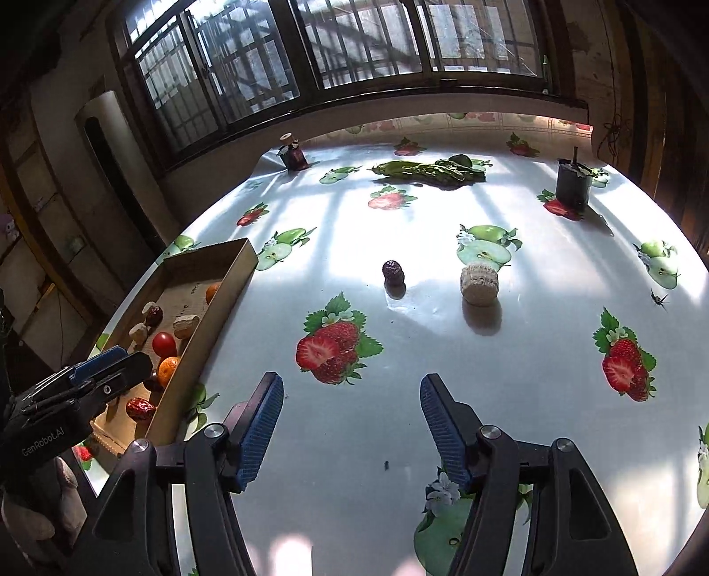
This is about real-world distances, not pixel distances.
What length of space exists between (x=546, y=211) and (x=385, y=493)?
37.9 centimetres

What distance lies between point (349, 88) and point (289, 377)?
4.675 feet

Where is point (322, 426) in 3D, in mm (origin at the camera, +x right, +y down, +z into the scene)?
(-20, 86, 181)

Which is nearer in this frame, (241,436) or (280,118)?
(241,436)

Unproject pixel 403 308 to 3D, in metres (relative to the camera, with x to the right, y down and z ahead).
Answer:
(0.047, 0.002, 0.238)

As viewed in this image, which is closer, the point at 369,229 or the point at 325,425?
the point at 325,425

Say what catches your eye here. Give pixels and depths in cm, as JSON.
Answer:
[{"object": "tray", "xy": [213, 306], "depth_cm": 26.1}, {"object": "pale cork-like cylinder", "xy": [479, 284], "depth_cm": 20.0}, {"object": "dark wrinkled date", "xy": [393, 272], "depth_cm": 24.8}]

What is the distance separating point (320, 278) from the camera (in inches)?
11.56

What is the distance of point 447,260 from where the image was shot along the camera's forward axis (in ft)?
0.87

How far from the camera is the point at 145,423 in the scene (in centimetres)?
20.8

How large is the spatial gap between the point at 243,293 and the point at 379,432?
232 millimetres

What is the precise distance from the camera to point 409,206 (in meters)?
0.35

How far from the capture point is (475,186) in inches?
14.19

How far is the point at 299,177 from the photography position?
56.6cm

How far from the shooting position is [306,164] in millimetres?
638

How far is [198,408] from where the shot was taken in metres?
0.21

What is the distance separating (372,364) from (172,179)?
2.13 m

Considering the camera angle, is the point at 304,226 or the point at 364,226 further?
the point at 304,226
